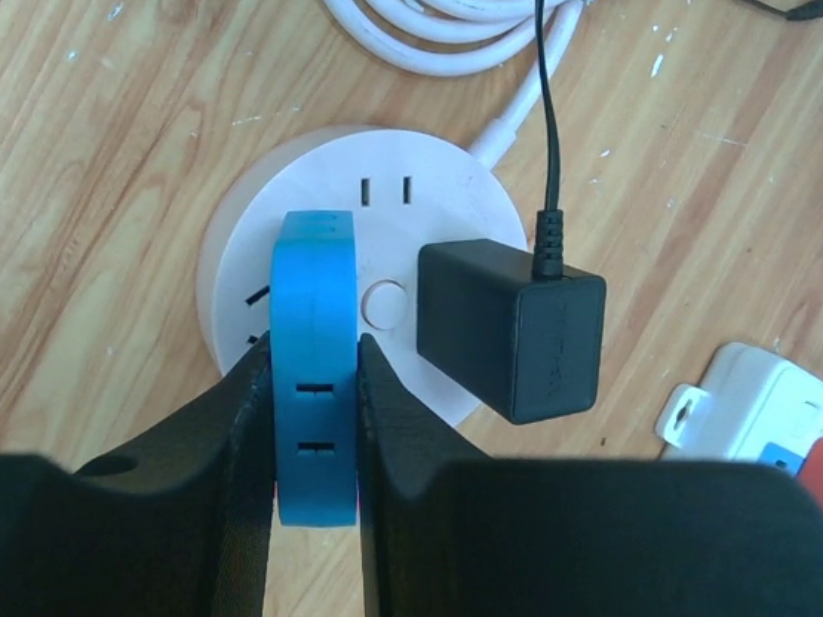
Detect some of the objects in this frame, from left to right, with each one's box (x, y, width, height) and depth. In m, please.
round white power strip: [197, 128, 329, 298]; 0.179 m
black power adapter: [417, 240, 189, 184]; 0.136 m

